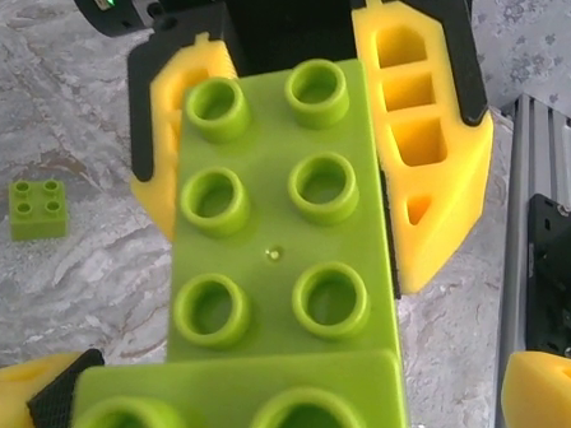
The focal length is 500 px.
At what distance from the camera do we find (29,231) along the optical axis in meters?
0.310

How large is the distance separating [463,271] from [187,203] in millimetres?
402

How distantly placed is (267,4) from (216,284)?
0.311ft

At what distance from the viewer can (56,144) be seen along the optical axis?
36.6cm

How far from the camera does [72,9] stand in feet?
1.509

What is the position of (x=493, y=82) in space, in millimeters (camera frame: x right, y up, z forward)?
(293, 186, 688)

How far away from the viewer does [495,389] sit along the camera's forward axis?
1.221ft

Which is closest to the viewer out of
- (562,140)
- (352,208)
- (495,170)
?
(352,208)

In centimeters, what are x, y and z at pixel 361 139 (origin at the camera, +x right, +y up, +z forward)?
(1.1, 1.1, 7.4)

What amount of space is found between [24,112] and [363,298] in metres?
0.384

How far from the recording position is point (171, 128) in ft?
0.383

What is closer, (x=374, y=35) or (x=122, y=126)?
(x=374, y=35)

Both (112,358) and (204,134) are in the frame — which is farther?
(112,358)

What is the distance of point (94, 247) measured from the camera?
0.329m

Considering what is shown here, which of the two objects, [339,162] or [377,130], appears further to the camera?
[377,130]

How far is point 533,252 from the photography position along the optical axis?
0.471 meters

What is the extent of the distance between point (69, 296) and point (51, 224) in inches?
1.80

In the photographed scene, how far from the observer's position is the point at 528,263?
469 mm

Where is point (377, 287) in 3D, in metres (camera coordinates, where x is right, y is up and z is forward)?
(0.012, -0.009, 0.064)

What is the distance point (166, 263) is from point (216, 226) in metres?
0.283

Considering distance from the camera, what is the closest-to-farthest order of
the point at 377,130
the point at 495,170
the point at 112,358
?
the point at 377,130 < the point at 112,358 < the point at 495,170

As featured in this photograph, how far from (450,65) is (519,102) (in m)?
0.649

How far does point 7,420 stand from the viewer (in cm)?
6.7
